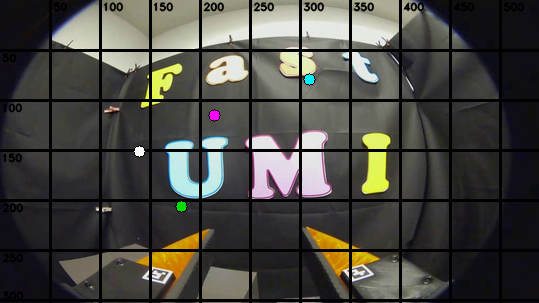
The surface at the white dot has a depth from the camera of 79.5 centimeters.
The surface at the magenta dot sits 82.3 centimeters from the camera.
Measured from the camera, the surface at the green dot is 73.8 centimeters away.
